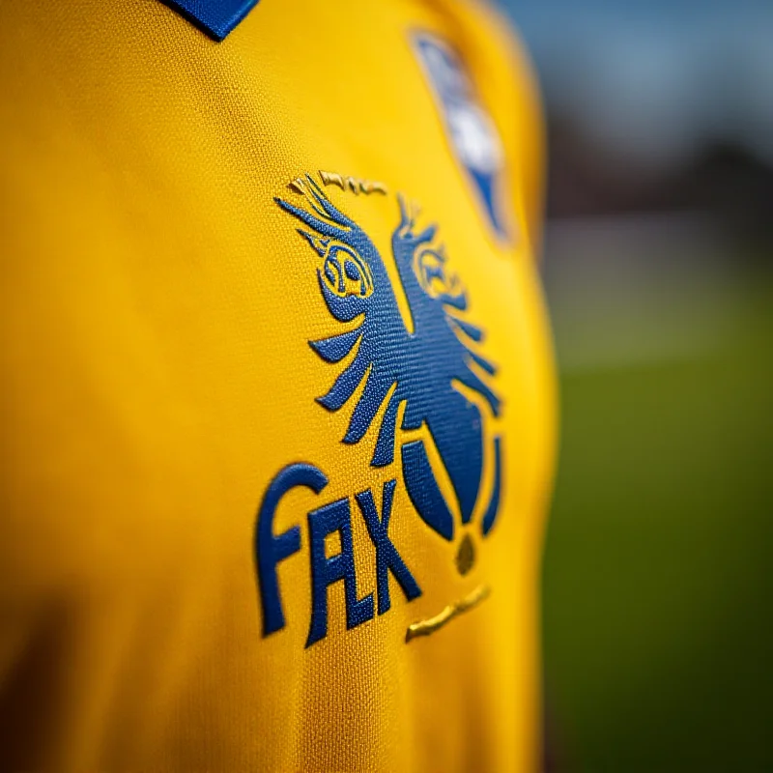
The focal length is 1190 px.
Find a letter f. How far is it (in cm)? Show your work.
Location: (282, 541)
Opposite edges: (263, 634), (294, 464)
Size in the image = sqrt((294 - 263)^2 + (634 - 464)^2) = 173 px
True size ≈ 3.6 cm
Distance from the camera = focal length * true size / size in the image = 1190 * 3.6 / 173 = 24.8 cm
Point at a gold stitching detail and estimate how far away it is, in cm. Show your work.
Location: (447, 614)
Opposite edges: (405, 639), (490, 588)
Size in the image = sqrt((490 - 405)^2 + (639 - 588)^2) = 99 px
True size ≈ 2.4 cm
Distance from the camera = focal length * true size / size in the image = 1190 * 2.4 / 99 = 28.8 cm
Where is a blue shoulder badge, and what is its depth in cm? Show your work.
Location: (466, 125)
Opposite edges: (425, 32), (508, 239)
Size in the image = sqrt((508 - 425)^2 + (239 - 32)^2) = 223 px
True size ≈ 6.9 cm
Distance from the camera = focal length * true size / size in the image = 1190 * 6.9 / 223 = 36.8 cm
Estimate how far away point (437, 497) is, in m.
0.280
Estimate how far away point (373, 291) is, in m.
0.273
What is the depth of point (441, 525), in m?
0.282
